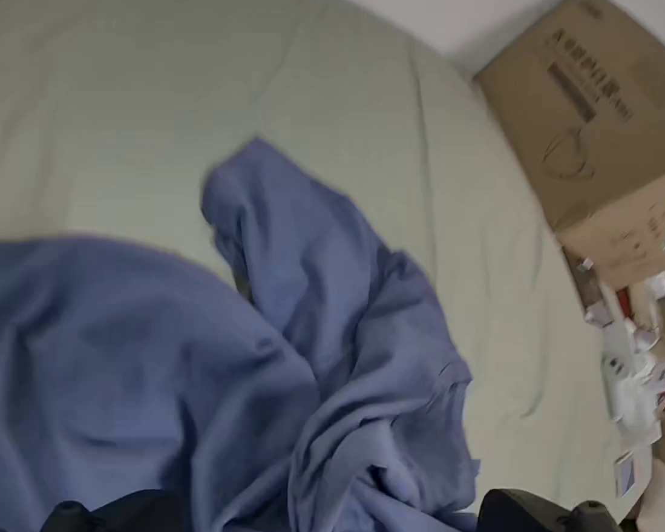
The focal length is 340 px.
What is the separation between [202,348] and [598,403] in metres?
0.697

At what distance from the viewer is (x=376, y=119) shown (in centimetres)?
41.1

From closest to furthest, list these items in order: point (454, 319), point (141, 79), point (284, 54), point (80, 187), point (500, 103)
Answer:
point (80, 187), point (141, 79), point (454, 319), point (284, 54), point (500, 103)

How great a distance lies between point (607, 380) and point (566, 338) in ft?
0.646

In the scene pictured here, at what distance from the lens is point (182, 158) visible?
241 mm

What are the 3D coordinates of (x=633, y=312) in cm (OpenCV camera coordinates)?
(101.4, 9.0, 86.7)

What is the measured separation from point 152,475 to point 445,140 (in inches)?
21.45

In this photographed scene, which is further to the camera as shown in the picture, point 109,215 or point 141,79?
point 141,79

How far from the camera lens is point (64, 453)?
0.117 meters

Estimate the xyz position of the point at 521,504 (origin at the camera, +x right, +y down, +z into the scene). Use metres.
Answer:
(0.050, 0.059, 0.065)

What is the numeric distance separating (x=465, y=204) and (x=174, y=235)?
0.365m

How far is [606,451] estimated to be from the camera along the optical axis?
45.6 cm

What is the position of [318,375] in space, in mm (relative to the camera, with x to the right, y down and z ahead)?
(-8, 65, 197)

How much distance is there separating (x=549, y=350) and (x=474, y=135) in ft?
1.334

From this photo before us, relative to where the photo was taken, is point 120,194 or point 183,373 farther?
point 120,194

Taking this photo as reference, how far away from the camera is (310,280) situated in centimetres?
23.1

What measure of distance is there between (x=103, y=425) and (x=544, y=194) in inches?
32.52

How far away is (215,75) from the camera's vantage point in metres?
0.301

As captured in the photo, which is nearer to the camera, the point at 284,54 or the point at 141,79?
the point at 141,79

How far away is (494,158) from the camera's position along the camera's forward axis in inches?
23.94

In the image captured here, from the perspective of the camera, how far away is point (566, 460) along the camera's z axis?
360 millimetres

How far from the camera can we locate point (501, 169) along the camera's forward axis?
0.604 metres

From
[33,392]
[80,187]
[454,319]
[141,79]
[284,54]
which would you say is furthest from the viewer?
[284,54]
